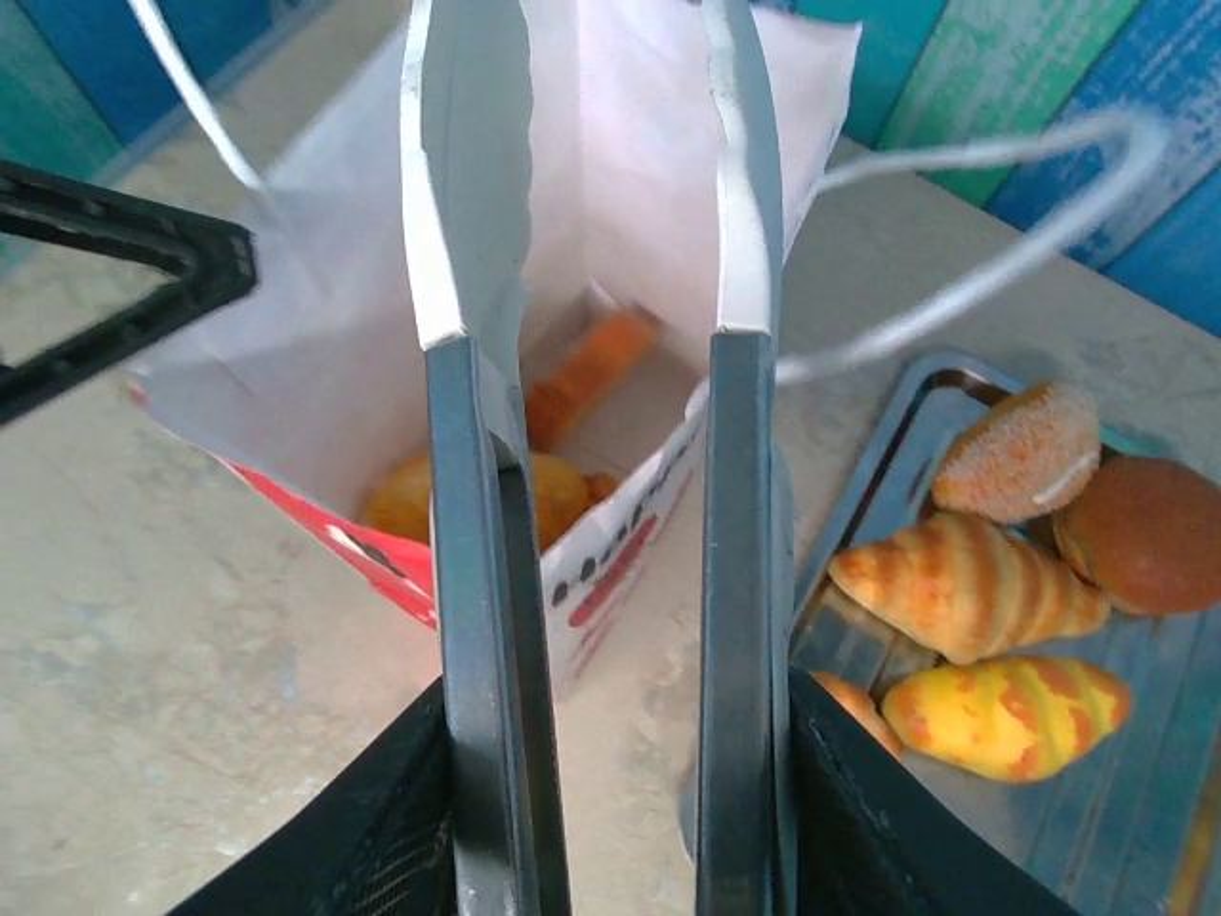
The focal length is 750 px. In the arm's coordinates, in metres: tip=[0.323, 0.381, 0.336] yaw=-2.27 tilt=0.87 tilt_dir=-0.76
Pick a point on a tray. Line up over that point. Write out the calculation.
Tray: pixel (1117, 834)
Where the gripper would land: (586, 746)
Gap right in the image ≈ 0.280 m
Gap up in the image ≈ -0.045 m
Image right, in the arm's axes = (cos(yaw), sin(yaw)) = (cos(-2.27), sin(-2.27)) = (-0.644, -0.765)
Image up, in the arm's axes = (-sin(yaw), cos(yaw)) = (0.765, -0.644)
Move = gap right · image right + gap up · image up = 0.280 · (-0.644, -0.765) + (-0.045) · (0.765, -0.644) = (-0.215, -0.185) m
Target = tip + move = (0.323, 0.381) + (-0.215, -0.185) = (0.108, 0.196) m
Length of the move = √((-0.215)² + (-0.185)²) = 0.284 m
Lined up before the move (within 0.02 m)? 0.284 ≥ 0.02, so no
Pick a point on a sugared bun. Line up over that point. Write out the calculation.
Sugared bun: pixel (1023, 462)
Where the gripper would land: (586, 746)
Gap right in the image ≈ 0.238 m
Gap up in the image ≈ 0.144 m
Image right, in the arm's axes = (cos(yaw), sin(yaw)) = (cos(-2.27), sin(-2.27)) = (-0.644, -0.765)
Image up, in the arm's axes = (-sin(yaw), cos(yaw)) = (0.765, -0.644)
Move = gap right · image right + gap up · image up = 0.238 · (-0.644, -0.765) + 0.144 · (0.765, -0.644) = (-0.043, -0.275) m
Target = tip + move = (0.323, 0.381) + (-0.043, -0.275) = (0.280, 0.106) m
Length of the move = √((-0.043)² + (-0.275)²) = 0.278 m
Lined up before the move (within 0.02 m)? 0.278 ≥ 0.02, so no
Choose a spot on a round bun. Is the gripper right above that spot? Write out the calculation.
Round bun: pixel (1141, 529)
Where the gripper would land: (586, 746)
Gap right in the image ≈ 0.302 m
Gap up in the image ≈ 0.109 m
Image right, in the arm's axes = (cos(yaw), sin(yaw)) = (cos(-2.27), sin(-2.27)) = (-0.644, -0.765)
Image up, in the arm's axes = (-sin(yaw), cos(yaw)) = (0.765, -0.644)
Move = gap right · image right + gap up · image up = 0.302 · (-0.644, -0.765) + 0.109 · (0.765, -0.644) = (-0.111, -0.301) m
Target = tip + move = (0.323, 0.381) + (-0.111, -0.301) = (0.212, 0.080) m
Length of the move = √((-0.111)² + (-0.301)²) = 0.321 m
Lined up (within 0.02 m)? 0.321 ≥ 0.02, so no
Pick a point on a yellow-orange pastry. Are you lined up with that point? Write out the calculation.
Yellow-orange pastry: pixel (968, 590)
Where the gripper would land: (586, 746)
Gap right in the image ≈ 0.195 m
Gap up in the image ≈ 0.074 m
Image right, in the arm's axes = (cos(yaw), sin(yaw)) = (cos(-2.27), sin(-2.27)) = (-0.644, -0.765)
Image up, in the arm's axes = (-sin(yaw), cos(yaw)) = (0.765, -0.644)
Move = gap right · image right + gap up · image up = 0.195 · (-0.644, -0.765) + 0.074 · (0.765, -0.644) = (-0.069, -0.197) m
Target = tip + move = (0.323, 0.381) + (-0.069, -0.197) = (0.254, 0.184) m
Length of the move = √((-0.069)² + (-0.197)²) = 0.209 m
Lined up (within 0.02 m)? 0.209 ≥ 0.02, so no
